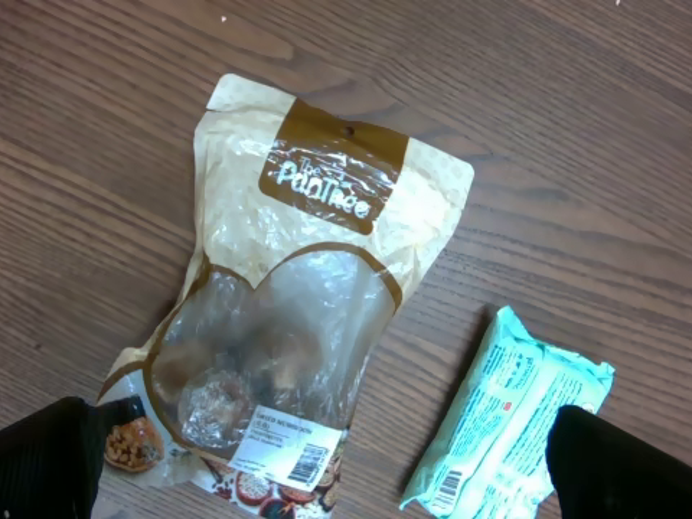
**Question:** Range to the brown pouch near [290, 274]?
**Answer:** 25 centimeters

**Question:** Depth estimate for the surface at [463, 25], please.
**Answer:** 28 centimeters

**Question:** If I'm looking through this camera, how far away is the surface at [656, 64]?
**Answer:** 30 centimeters

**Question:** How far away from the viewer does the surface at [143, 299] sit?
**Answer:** 26 centimeters

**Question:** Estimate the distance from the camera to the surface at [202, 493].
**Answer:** 26 centimeters

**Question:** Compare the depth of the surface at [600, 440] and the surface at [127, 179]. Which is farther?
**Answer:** the surface at [127, 179]

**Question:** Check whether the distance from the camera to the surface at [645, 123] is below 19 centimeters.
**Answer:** no

